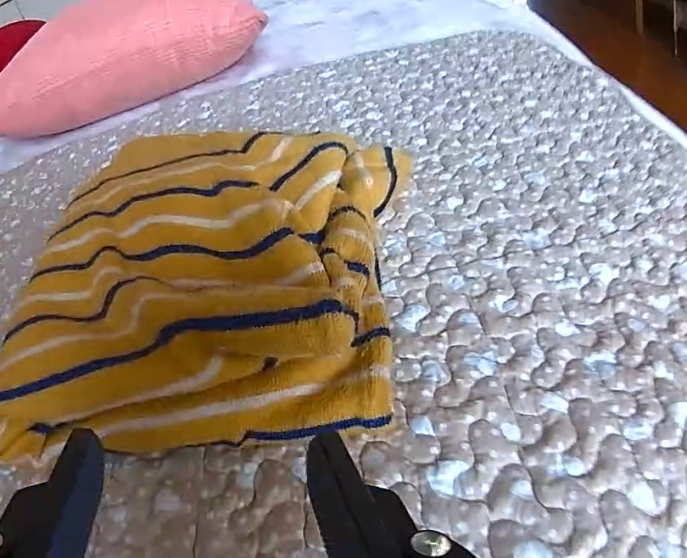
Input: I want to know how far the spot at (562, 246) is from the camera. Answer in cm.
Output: I'd estimate 28.3 cm.
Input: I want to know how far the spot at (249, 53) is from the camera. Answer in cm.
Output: I'd estimate 68.6 cm.
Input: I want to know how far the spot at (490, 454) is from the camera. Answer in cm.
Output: I'd estimate 19.9 cm.
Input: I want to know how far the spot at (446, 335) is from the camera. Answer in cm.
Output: I'd estimate 25.3 cm.
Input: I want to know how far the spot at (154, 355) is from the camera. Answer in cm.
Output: I'd estimate 19.3 cm.
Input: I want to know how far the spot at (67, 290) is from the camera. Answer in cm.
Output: I'd estimate 24.3 cm.
